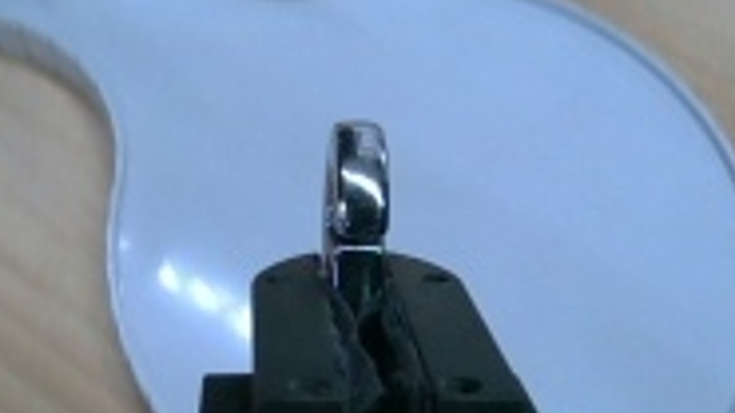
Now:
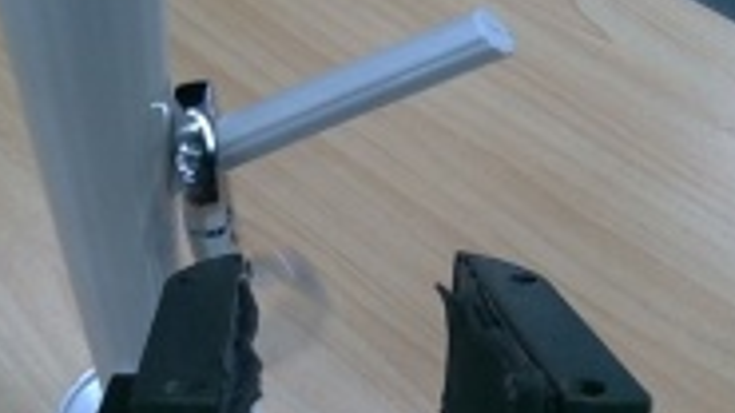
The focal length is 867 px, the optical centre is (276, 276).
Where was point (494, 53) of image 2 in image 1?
out of view
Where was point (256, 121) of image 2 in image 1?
out of view
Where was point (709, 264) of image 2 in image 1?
out of view
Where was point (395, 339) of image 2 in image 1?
out of view
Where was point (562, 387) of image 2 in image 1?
on the gripper
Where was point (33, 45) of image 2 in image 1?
out of view
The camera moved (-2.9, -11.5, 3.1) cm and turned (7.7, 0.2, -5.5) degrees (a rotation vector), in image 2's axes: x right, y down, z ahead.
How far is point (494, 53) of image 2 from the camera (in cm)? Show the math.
Same point in image 1: out of view, so can't triangulate
Depth by eye ≈ 11.2 cm
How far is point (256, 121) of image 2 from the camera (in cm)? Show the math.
Same point in image 1: out of view, so can't triangulate
Depth by eye ≈ 12.3 cm
